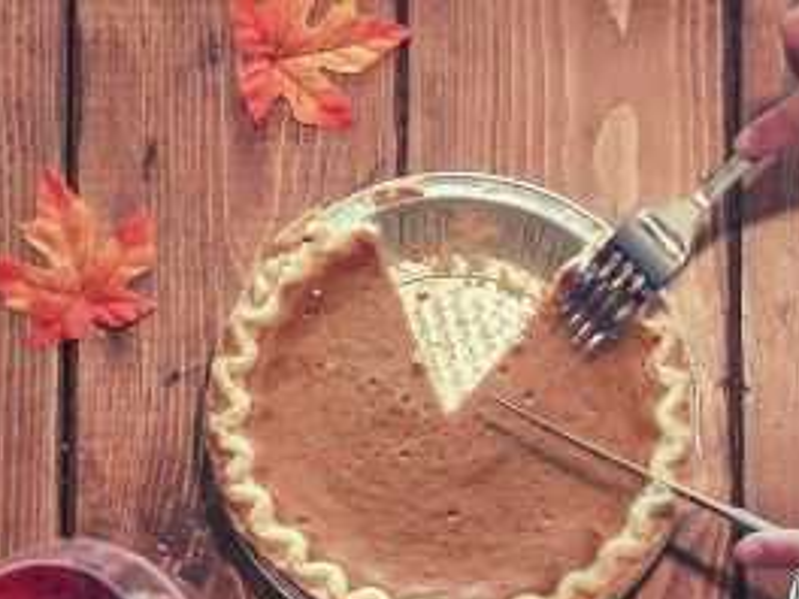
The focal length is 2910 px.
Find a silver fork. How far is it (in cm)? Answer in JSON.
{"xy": [649, 249], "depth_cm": 140.7}
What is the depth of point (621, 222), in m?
1.429
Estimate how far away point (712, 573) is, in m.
1.440
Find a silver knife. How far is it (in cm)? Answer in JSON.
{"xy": [640, 470], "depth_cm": 141.7}
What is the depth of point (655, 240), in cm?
140.7
